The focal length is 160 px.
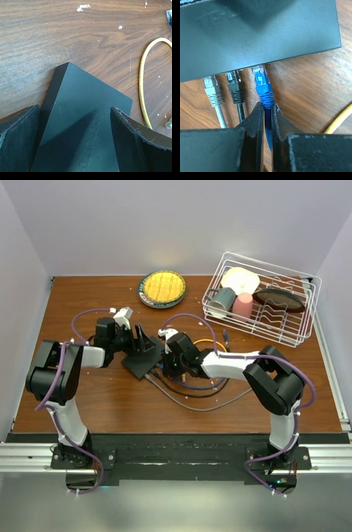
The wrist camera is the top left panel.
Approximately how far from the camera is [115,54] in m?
0.23

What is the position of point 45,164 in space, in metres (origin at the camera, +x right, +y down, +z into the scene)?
(-0.032, 0.062, 0.127)

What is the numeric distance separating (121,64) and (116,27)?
55 millimetres

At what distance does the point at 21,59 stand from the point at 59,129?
2.83 inches

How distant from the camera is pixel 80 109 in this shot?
151 millimetres

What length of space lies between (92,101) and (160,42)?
221mm

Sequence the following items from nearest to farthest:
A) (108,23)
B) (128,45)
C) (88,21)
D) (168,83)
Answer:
(88,21), (108,23), (128,45), (168,83)

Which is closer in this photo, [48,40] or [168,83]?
[48,40]

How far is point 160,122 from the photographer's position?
282 millimetres

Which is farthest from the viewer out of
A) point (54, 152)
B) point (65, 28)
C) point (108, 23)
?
point (108, 23)

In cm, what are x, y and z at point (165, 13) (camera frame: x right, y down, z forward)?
(16.3, -14.8, 32.7)

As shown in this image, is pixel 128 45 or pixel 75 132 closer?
pixel 75 132

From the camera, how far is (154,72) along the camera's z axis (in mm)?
282

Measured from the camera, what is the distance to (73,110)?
14.6cm

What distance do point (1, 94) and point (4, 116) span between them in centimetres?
1.9

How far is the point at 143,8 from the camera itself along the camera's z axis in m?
0.28

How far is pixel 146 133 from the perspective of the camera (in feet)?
0.28

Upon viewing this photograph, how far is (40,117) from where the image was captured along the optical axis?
146 millimetres

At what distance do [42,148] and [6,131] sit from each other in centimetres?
4.8

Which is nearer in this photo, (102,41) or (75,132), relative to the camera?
(75,132)

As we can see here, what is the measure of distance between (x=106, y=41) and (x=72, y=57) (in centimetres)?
6.2

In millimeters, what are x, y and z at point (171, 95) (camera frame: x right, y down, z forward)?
(166, 19, 313)

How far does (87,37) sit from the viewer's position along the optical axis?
0.646 ft
